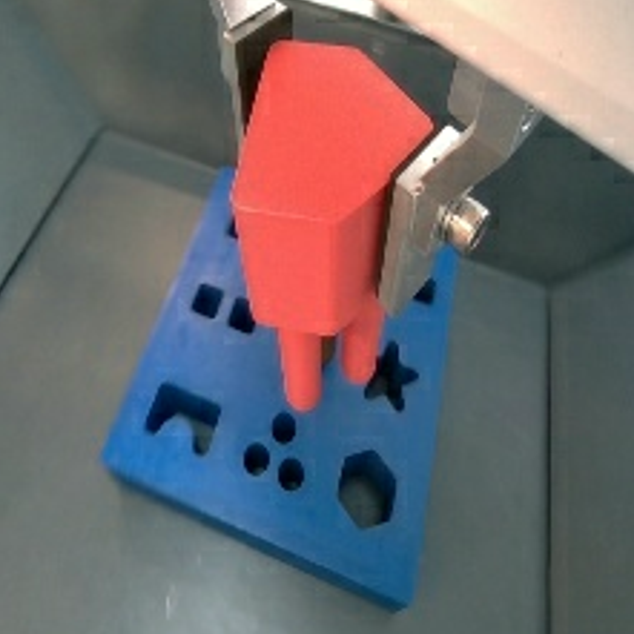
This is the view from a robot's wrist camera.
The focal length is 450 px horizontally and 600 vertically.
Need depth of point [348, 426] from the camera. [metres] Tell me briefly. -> The distance from the camera to point [348, 426] is 0.338 m.
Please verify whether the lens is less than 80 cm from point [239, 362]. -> yes
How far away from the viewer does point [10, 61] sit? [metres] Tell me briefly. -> Looking through the camera, point [10, 61] is about 0.441 m away.
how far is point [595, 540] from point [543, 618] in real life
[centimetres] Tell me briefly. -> Going straight from point [543, 618] to point [595, 540] covers 5.9 cm.
